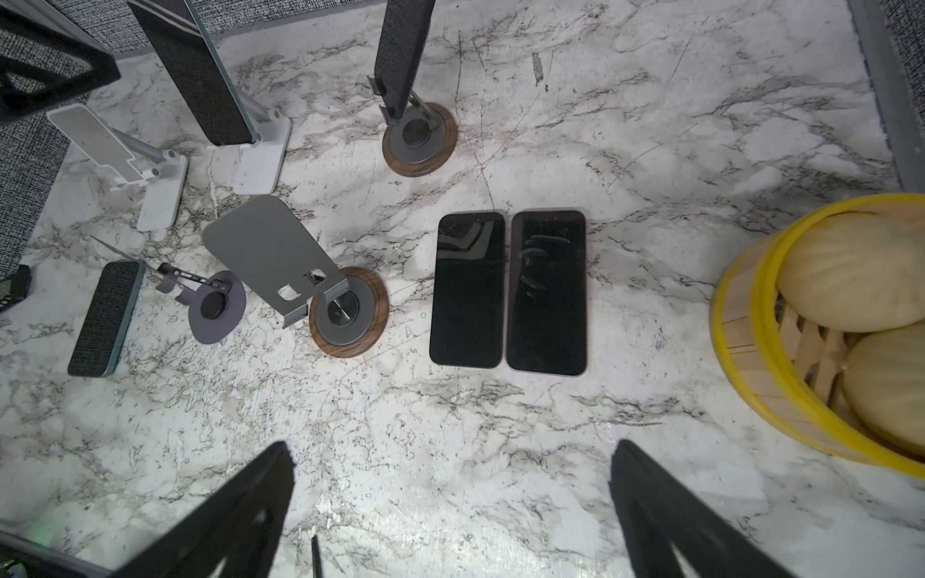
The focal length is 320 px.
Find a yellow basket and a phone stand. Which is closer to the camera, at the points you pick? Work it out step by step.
Yellow basket: pixel (782, 356), depth ≈ 20.6 cm
Phone stand: pixel (258, 239), depth ≈ 25.7 cm
Compare the depths: 20.6 < 25.7
Answer: yellow basket
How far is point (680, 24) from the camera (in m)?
0.356
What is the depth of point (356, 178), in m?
0.412
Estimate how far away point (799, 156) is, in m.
0.292
